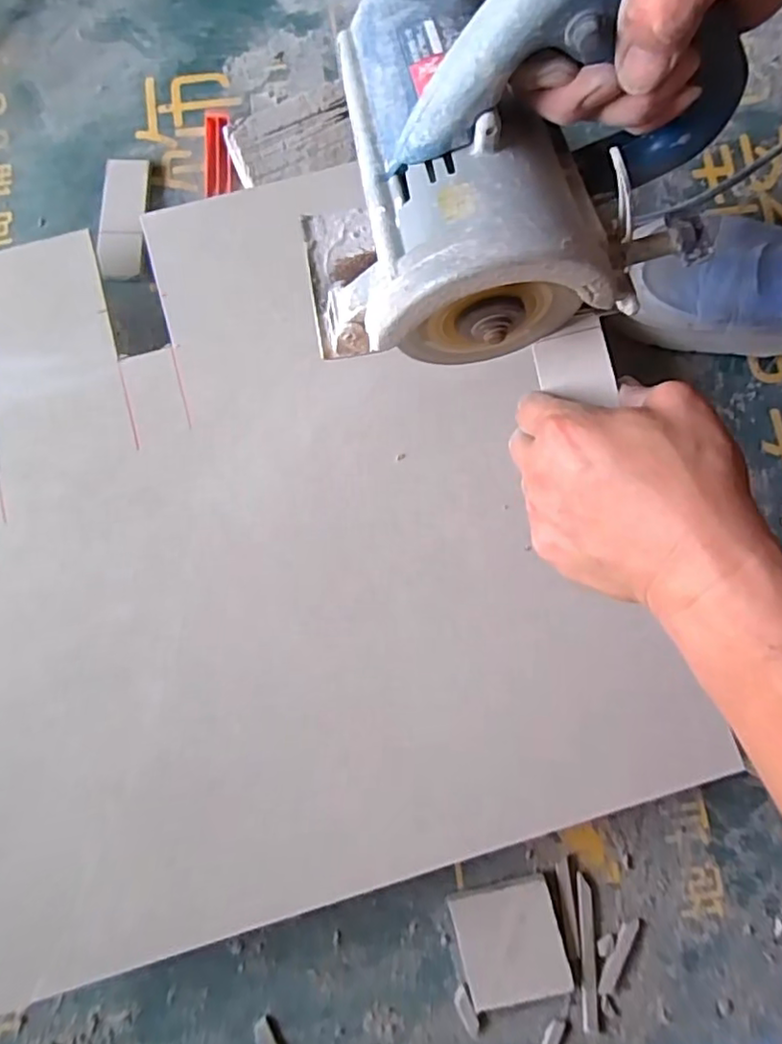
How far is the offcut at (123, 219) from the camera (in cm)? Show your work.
Edge pixels: (126, 159), (118, 280)
Physical size ≈ 10.6 cm
Size in the image = √((126 - 118)² + (280 - 159)²) = 121 px
Focal length ≈ 600 px
Distance from the camera = focal length · physical size / size in the image = 600 · 10.6 / 121 = 52.6 cm
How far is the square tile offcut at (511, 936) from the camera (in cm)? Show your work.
Edge pixels: (494, 886), (522, 1006)
Physical size ≈ 8.6 cm
Size in the image = √((522 - 494)² + (1006 - 886)²) = 123 px
Distance from the camera = focal length · physical size / size in the image = 600 · 8.6 / 123 = 42.0 cm
